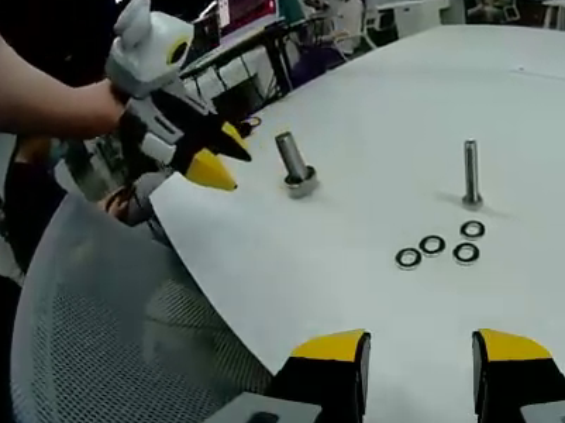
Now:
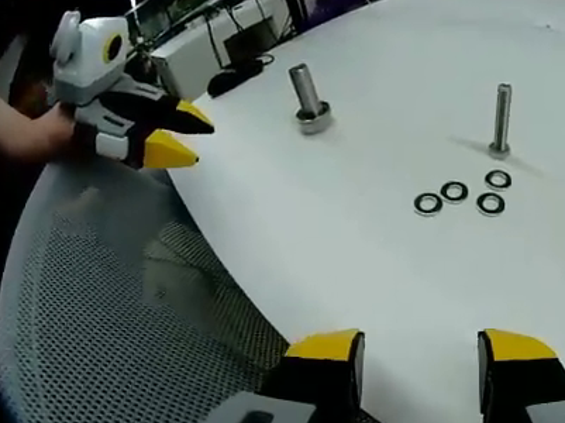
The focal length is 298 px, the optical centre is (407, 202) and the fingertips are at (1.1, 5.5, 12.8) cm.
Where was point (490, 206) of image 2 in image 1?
[466, 255]
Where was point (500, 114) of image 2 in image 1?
[469, 169]
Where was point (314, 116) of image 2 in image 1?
[301, 180]
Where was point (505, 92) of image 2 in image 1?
[471, 148]
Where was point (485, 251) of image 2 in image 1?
[463, 296]
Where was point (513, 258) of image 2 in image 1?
[490, 300]
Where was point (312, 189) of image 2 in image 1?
[302, 250]
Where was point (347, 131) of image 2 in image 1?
[332, 193]
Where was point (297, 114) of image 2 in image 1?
[286, 180]
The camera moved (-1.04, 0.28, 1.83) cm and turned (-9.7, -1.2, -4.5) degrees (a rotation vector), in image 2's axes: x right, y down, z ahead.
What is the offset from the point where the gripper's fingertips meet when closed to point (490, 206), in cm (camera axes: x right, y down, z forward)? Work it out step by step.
Same point in image 1: (466, 255)
Lens distortion: small
With the camera's turn undone = (466, 255) rotated by (9.7, 1.2, 4.5) degrees = (469, 209)
Disparity in x = 469 - 490 = -21 px
Pixels from centre = 469 - 407 = 62 px
Depth = (focal length * move right - pixels from centre * move ahead) / disparity = (298 * (-1.04) - 62 * 1.83) / (-21) = (-309.92 - 113.46) / (-21) = -423.38 / (-21) = 20.2 cm
Right of the camera = (x - centre x) * depth / focal length = (490 - 407) * 20.2 / 298 = 5.6 cm
Down from the camera = (y - centre y) * depth / focal length = (206 - 202) * 20.2 / 298 = 0.3 cm
Offset = (right, down, depth) - fingertips = (5.6, 0.3, 20.2) - (1.1, 5.5, 12.8) = (4.5, -5.2, 7.4) cm
Would the fingertips close on that exact spot? no
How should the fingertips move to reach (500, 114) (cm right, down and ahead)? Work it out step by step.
Same point in image 1: (469, 169)
Lens distortion: too large to triangulate
Estimated depth ≈ 19.9 cm
Right of the camera ≈ 6.6 cm
Down from the camera ≈ -6.3 cm
Offset = (right, down, depth) - fingertips = (6.6, -6.3, 19.9) - (1.1, 5.5, 12.8) = (5.5, -11.8, 7.1) cm
Would the fingertips close on that exact spot? no
